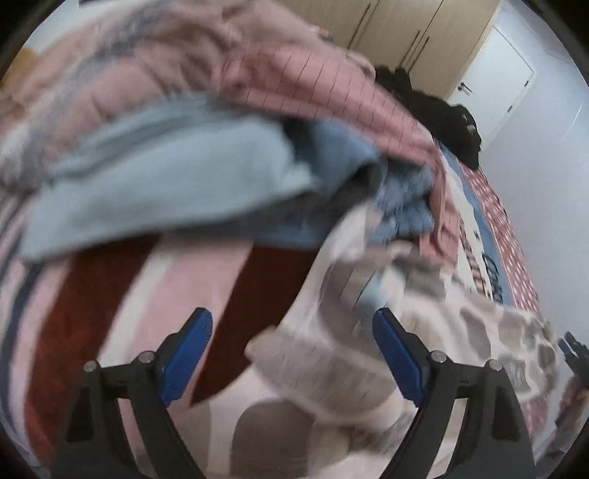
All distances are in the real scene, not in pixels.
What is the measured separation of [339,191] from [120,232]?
0.186m

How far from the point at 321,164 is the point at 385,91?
0.879 metres

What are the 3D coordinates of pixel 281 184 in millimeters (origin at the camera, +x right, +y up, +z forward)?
(-9, 46, 159)

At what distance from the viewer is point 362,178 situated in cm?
17.8

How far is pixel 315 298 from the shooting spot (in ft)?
0.534

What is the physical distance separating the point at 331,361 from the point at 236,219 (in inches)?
5.41

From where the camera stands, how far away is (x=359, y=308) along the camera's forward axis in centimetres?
14.8

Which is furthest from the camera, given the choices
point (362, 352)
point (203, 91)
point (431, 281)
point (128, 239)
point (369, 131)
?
point (203, 91)

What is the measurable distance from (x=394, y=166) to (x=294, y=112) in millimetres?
122

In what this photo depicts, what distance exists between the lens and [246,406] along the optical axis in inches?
4.51

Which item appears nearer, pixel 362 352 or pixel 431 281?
pixel 362 352

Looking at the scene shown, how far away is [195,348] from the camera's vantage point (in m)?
0.086

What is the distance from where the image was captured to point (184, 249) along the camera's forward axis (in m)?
0.178

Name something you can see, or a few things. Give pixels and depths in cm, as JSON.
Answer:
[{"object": "pants", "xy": [324, 369], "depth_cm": 13.8}]

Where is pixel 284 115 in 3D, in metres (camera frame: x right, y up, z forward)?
(-0.009, 0.124, 0.187)

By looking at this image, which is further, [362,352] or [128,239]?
[128,239]

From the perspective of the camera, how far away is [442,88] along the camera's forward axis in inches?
47.05

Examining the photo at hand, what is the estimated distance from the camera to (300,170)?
0.172 m
